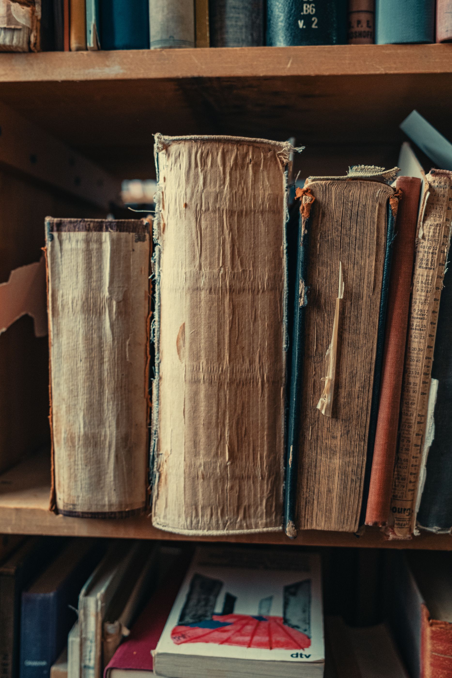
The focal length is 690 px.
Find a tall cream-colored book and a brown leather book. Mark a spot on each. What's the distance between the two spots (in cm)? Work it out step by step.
Tall cream-colored book: pixel (220, 335), depth ≈ 43.6 cm
Brown leather book: pixel (393, 352), depth ≈ 43.4 cm
Gap across the image ≈ 10.9 cm
Depth gap = 43.6 − 43.4 = 0.2 cm
Straight-line distance = √(gap across the image² + depth gap²) = √(10.9² + 0.2²) = 10.9 cm
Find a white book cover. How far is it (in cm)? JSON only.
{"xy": [248, 607], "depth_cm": 53.7}
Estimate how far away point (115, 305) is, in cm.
45.4
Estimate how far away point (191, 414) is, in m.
0.441
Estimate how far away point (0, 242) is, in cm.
51.4
